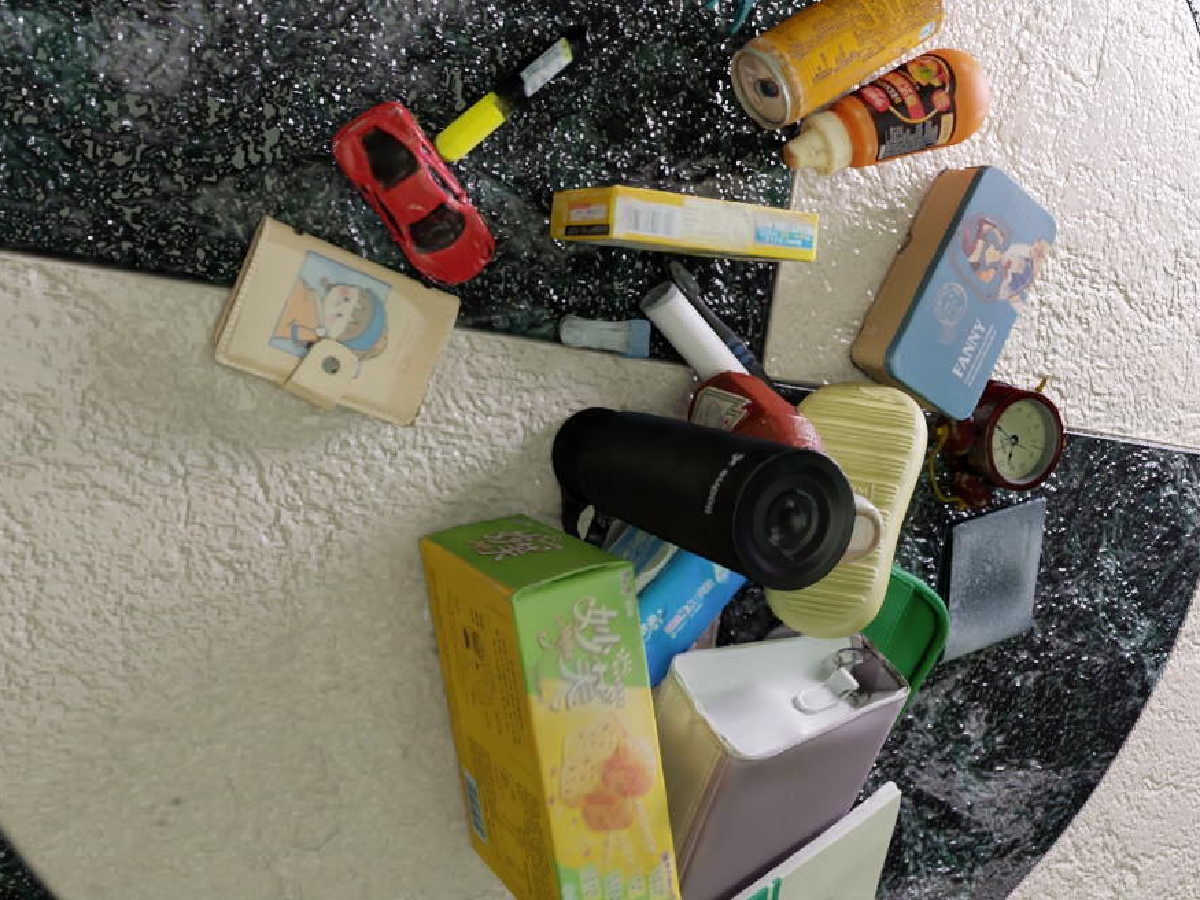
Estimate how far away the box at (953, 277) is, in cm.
89.3
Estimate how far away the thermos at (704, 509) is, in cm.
68.6
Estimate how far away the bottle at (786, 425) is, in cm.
72.1
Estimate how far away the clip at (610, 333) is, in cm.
77.6
